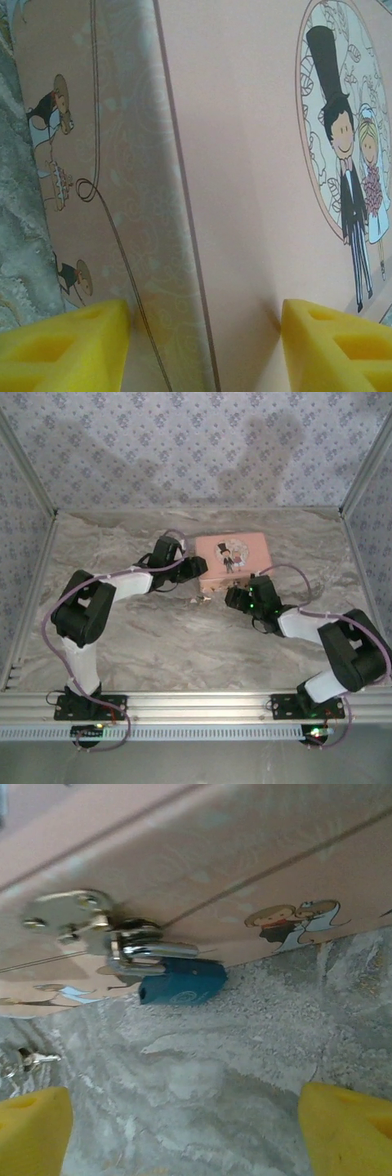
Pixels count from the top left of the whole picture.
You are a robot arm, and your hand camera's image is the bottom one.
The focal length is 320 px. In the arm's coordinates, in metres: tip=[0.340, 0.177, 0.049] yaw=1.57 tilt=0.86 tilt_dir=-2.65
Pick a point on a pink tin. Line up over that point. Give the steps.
Pink tin: at (262, 857)
Going straight down, the gripper lands at: (226, 1094)
Offset right in the picture ≈ 0.036 m
Offset up in the picture ≈ 0.049 m
Picture right, in the arm's axes = (cos(yaw), sin(yaw)) = (cos(1.57), sin(1.57)) = (0.001, 1.000)
Picture up, in the arm's axes = (-sin(yaw), cos(yaw)) = (-1.000, 0.001)
Move = offset right * picture right + offset up * picture up = 0.036 * (0.001, 1.000) + 0.049 * (-1.000, 0.001) = (-0.049, 0.036) m
Goal = tip + move = (0.340, 0.177) + (-0.049, 0.036) = (0.291, 0.213) m
Distance to move = sqrt((-0.049)^2 + 0.036^2) = 0.061 m
Lined up to begin with (within 0.02 m)? 0.061 >= 0.02, so no
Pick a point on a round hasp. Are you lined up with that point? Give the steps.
Round hasp: at (74, 918)
Going straight down, the gripper lands at: (226, 1094)
Offset right in the picture ≈ -0.005 m
Offset up in the picture ≈ 0.043 m
Picture right, in the arm's axes = (cos(yaw), sin(yaw)) = (cos(1.57), sin(1.57)) = (0.001, 1.000)
Picture up, in the arm's axes = (-sin(yaw), cos(yaw)) = (-1.000, 0.001)
Move = offset right * picture right + offset up * picture up = -0.005 * (0.001, 1.000) + 0.043 * (-1.000, 0.001) = (-0.043, -0.005) m
Goal = tip + move = (0.340, 0.177) + (-0.043, -0.005) = (0.297, 0.172) m
Distance to move = sqrt((-0.043)^2 + (-0.005)^2) = 0.043 m
Lined up (within 0.02 m)? 0.043 >= 0.02, so no
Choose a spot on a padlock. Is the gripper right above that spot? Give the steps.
Padlock: at (182, 982)
Going straight down, the gripper lands at: (226, 1094)
Offset right in the picture ≈ -0.003 m
Offset up in the picture ≈ 0.038 m
Picture right, in the arm's axes = (cos(yaw), sin(yaw)) = (cos(1.57), sin(1.57)) = (0.001, 1.000)
Picture up, in the arm's axes = (-sin(yaw), cos(yaw)) = (-1.000, 0.001)
Move = offset right * picture right + offset up * picture up = -0.003 * (0.001, 1.000) + 0.038 * (-1.000, 0.001) = (-0.038, -0.003) m
Goal = tip + move = (0.340, 0.177) + (-0.038, -0.003) = (0.302, 0.174) m
Distance to move = sqrt((-0.038)^2 + (-0.003)^2) = 0.038 m
Lined up (within 0.02 m)? 0.038 >= 0.02, so no
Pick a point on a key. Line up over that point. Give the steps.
Key: at (34, 1059)
Going straight down, the gripper lands at: (226, 1094)
Offset right in the picture ≈ -0.108 m
Offset up in the picture ≈ 0.017 m
Picture right, in the arm's axes = (cos(yaw), sin(yaw)) = (cos(1.57), sin(1.57)) = (0.001, 1.000)
Picture up, in the arm's axes = (-sin(yaw), cos(yaw)) = (-1.000, 0.001)
Move = offset right * picture right + offset up * picture up = -0.108 * (0.001, 1.000) + 0.017 * (-1.000, 0.001) = (-0.017, -0.108) m
Goal = tip + move = (0.340, 0.177) + (-0.017, -0.108) = (0.323, 0.069) m
Distance to move = sqrt((-0.017)^2 + (-0.108)^2) = 0.109 m
Lined up to begin with (within 0.02 m)? 0.109 >= 0.02, so no
